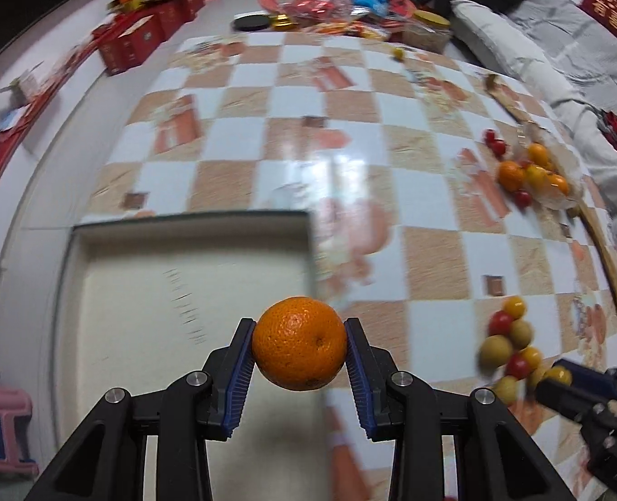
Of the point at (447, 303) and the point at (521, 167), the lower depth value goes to the point at (447, 303).
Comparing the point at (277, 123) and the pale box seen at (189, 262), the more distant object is the point at (277, 123).
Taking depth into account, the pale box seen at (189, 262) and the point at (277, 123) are 17 centimeters apart.
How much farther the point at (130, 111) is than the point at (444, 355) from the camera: 90 centimeters.
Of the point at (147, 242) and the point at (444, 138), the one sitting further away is the point at (444, 138).
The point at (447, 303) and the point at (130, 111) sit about 155 centimeters from each other.
